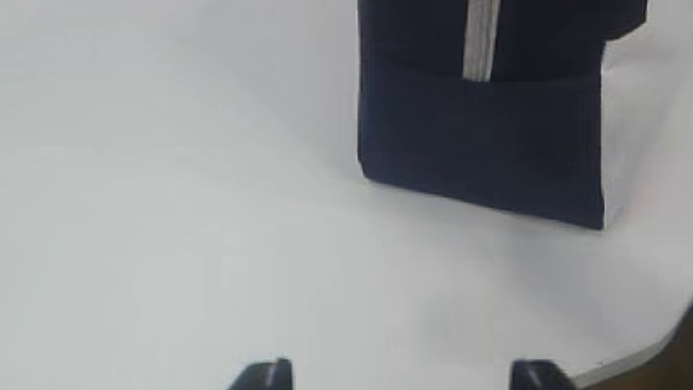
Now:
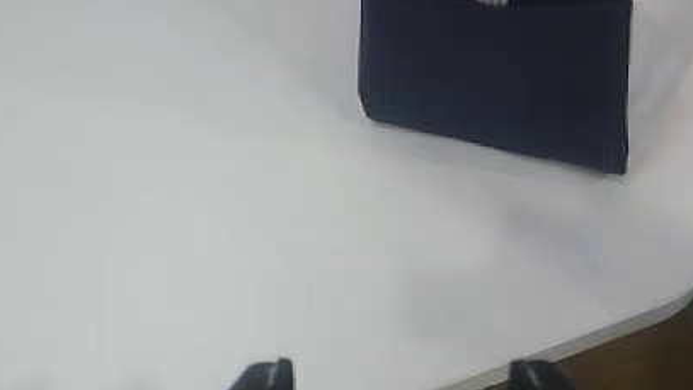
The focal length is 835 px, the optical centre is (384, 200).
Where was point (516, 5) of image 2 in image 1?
[498, 81]
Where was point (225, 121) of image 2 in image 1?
[235, 183]
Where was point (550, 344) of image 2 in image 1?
hidden
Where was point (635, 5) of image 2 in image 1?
[604, 80]
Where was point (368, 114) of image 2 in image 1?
[367, 175]
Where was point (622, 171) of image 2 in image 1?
[600, 227]
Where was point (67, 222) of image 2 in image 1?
[89, 278]
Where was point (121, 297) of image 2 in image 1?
[140, 348]
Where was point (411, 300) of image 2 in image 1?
[408, 348]
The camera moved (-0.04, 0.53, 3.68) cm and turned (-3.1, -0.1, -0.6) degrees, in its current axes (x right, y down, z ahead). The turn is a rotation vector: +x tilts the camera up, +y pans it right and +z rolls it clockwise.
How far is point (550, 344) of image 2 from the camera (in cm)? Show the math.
Same point in image 1: hidden, so can't triangulate
Depth by eye ≈ 38.0 cm
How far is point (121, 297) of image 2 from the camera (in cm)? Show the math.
Same point in image 1: (140, 348)
Lens distortion: small
Without the rotation = (140, 348) rotated by (3.1, 0.1, 0.6) degrees = (142, 299)
Shift in x = 142 − 121 = 21 px
Pixels from centre = 142 − 384 = -242 px
Depth = (focal length × move right − pixels from centre × move ahead) / shift = (835 × (-0.04) − (-242) × 3.68) / 21 = (-33.4 − (-890.56)) / 21 = 857.16 / 21 = 40.8 cm
